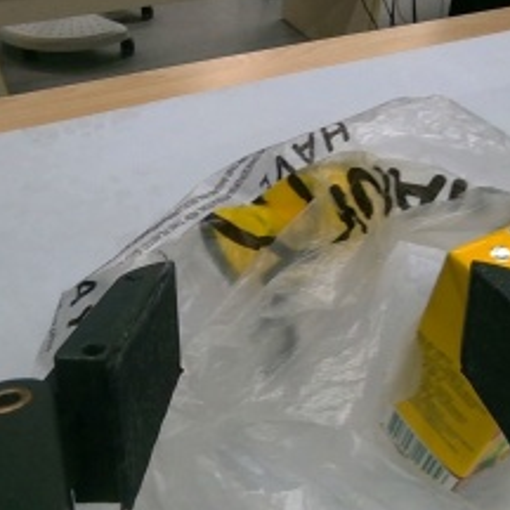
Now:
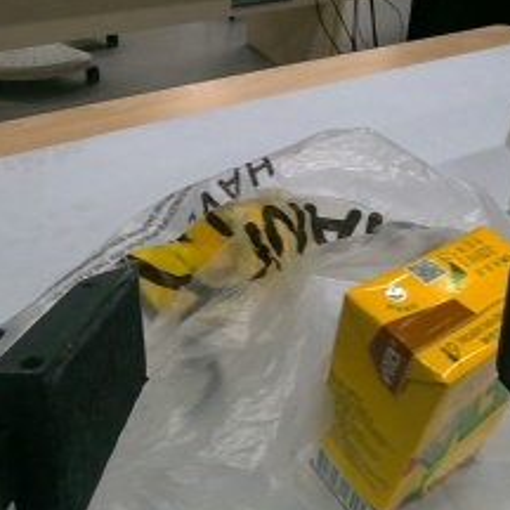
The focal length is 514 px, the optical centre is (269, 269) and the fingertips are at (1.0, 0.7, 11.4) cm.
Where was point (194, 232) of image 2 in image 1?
[271, 195]
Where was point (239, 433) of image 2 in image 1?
[325, 392]
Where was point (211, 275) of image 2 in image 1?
[292, 236]
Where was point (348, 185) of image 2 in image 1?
[424, 152]
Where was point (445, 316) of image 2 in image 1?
out of view
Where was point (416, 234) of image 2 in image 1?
[505, 201]
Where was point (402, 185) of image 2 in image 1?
[480, 154]
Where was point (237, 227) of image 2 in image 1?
[319, 190]
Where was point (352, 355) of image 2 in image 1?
[446, 317]
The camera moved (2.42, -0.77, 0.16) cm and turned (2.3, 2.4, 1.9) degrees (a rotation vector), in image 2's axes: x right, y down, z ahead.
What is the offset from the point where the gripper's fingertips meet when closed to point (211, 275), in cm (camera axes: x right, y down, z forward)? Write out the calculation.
Same point in image 1: (292, 236)
Lens distortion: small
With the camera's turn undone = (292, 236) rotated by (-2.3, -2.4, -1.9) degrees = (270, 256)
Shift in x = 270 - 211 = 59 px
Pixels from centre = 270 - 269 = 1 px
Depth = (focal length * move right - pixels from centre * move ahead) / shift = (514 * 2.42 - 1 * 0.16) / 59 = (1243.88 - 0.16) / 59 = 1243.72 / 59 = 21.1 cm
Right of the camera = (x - centre x) * depth / focal length = (211 - 269) * 21.1 / 514 = -2.4 cm
Down from the camera = (y - centre y) * depth / focal length = (275 - 269) * 21.1 / 514 = 0.2 cm
From the fingertips = (right, down, depth) - fingertips = (-2.4, 0.2, 21.1) - (1.0, 0.7, 11.4) = (-3.4, -0.5, 9.7) cm
Between the fingers? no
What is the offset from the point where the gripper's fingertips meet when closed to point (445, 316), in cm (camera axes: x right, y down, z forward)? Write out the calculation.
Same point in image 1: out of view, so can't triangulate
Depth by eye ≈ 14.5 cm
Right of the camera = (x - centre x) * depth / focal length = (445 - 269) * 14.5 / 514 = 5.0 cm
Down from the camera = (y - centre y) * depth / focal length = (316 - 269) * 14.5 / 514 = 1.3 cm
From the fingertips = (right, down, depth) - fingertips = (5.0, 1.3, 14.5) - (1.0, 0.7, 11.4) = (4.0, 0.6, 3.1) cm
Between the fingers? no
